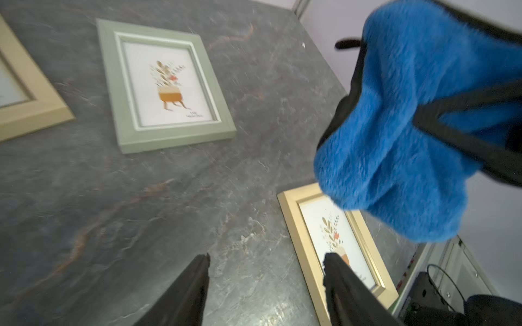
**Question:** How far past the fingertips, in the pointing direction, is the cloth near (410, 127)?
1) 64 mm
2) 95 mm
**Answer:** 1

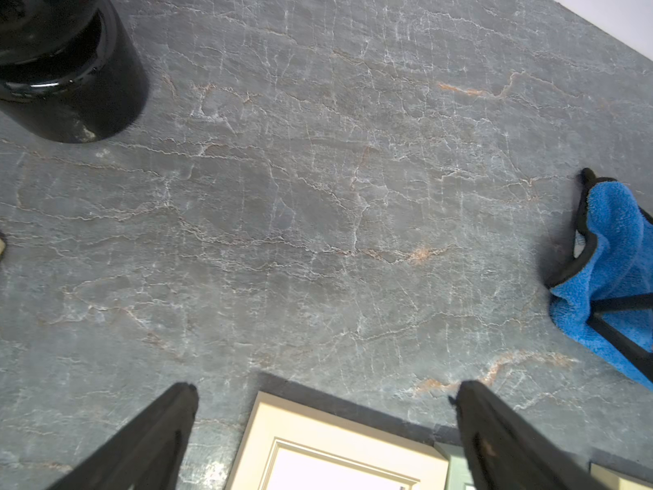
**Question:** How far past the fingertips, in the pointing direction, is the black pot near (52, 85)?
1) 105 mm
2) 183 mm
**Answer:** 1

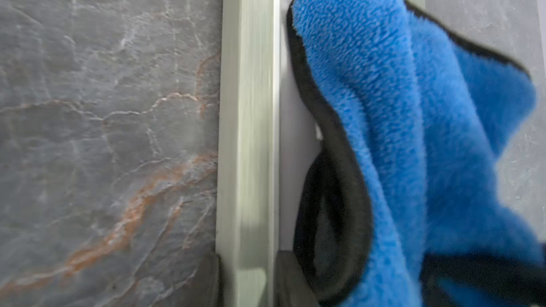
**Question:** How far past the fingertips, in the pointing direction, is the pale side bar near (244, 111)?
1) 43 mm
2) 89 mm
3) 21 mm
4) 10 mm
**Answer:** 3

